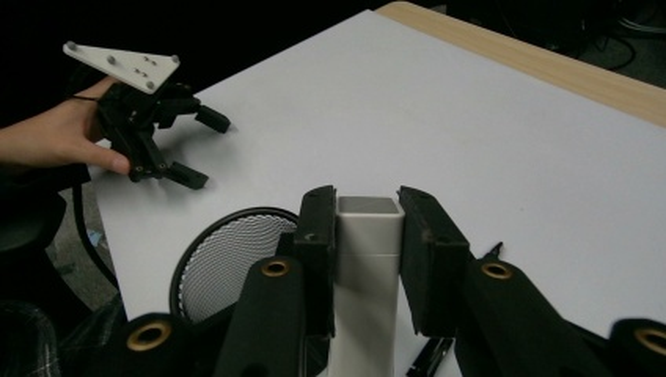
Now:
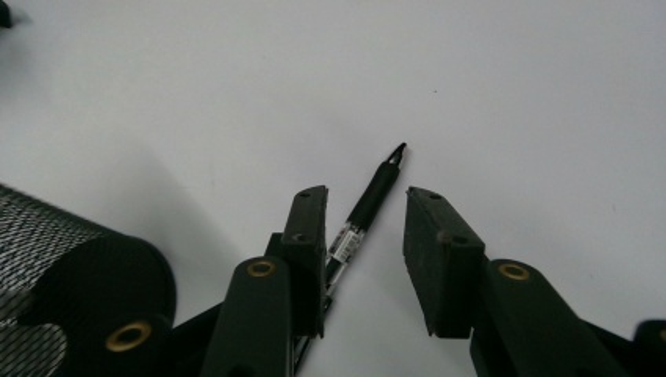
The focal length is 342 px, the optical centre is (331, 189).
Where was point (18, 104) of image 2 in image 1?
[230, 182]
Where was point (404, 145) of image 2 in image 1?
[501, 243]
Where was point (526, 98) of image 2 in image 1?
[590, 222]
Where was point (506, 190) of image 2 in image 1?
[577, 284]
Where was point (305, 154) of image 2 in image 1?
hidden
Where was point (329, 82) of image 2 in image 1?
[445, 194]
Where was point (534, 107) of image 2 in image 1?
[596, 229]
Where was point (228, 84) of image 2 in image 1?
[374, 187]
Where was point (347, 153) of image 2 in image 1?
hidden
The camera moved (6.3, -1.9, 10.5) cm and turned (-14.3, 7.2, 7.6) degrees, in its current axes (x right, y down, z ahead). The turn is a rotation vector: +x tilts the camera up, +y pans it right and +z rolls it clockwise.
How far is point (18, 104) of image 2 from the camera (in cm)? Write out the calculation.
Match in image 1: (230, 182)
Lens distortion: small
Corrected for the turn = (230, 182) rotated by (14.3, -7.2, -7.6) degrees = (171, 110)
Disparity in x = 171 - 18 = 153 px
Pixels from centre = 171 - 331 = -160 px
Depth = (focal length * move right - pixels from centre * move ahead) / disparity = (342 * 6.3 - (-160) * 10.5) / 153 = (2154.6 - (-1680)) / 153 = 3834.6 / 153 = 25.1 cm
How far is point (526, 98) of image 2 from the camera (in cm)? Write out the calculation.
Match in image 1: (590, 222)
Lens distortion: small
Corrected for the turn = (590, 222) rotated by (14.3, -7.2, -7.6) degrees = (528, 107)
Disparity in y = 107 - 98 = 9 px, too small to triangulate
Depth: about 19.5 cm
